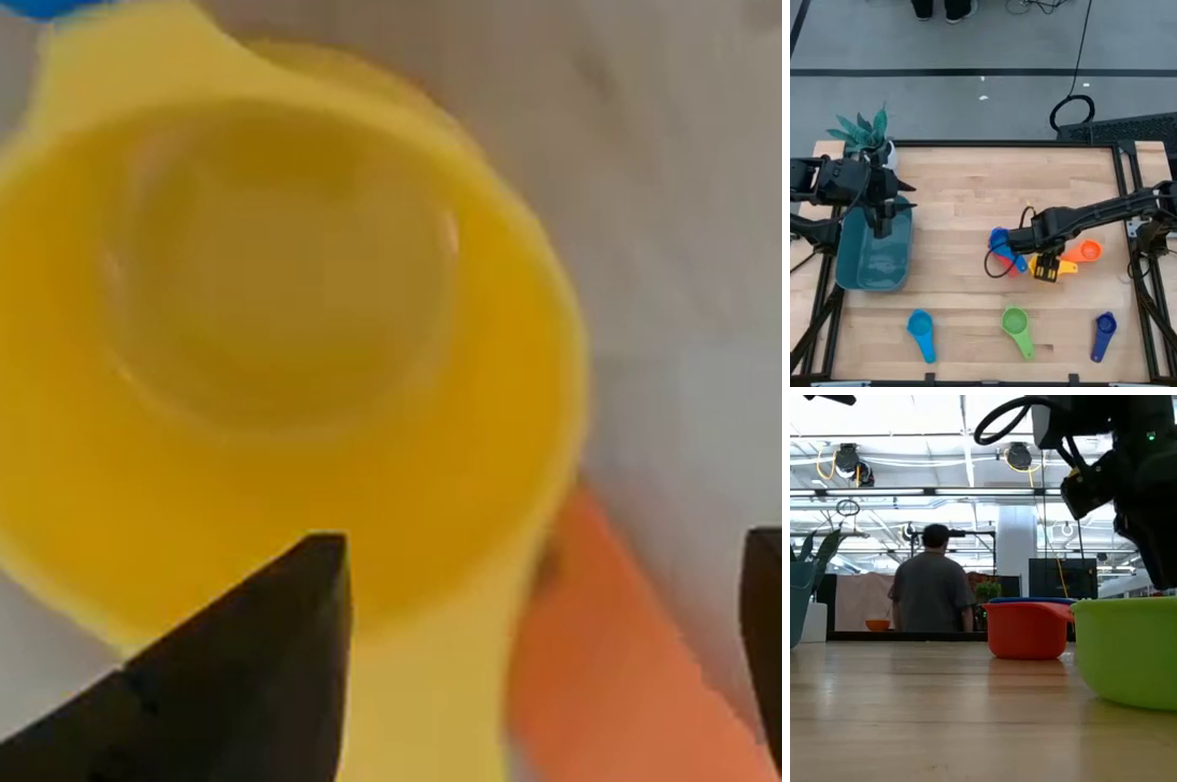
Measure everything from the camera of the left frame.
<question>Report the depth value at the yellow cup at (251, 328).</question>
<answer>0.168 m</answer>
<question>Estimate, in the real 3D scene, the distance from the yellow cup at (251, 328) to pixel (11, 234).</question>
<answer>0.048 m</answer>
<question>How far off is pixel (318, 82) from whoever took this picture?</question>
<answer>0.112 m</answer>
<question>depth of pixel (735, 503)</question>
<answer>0.187 m</answer>
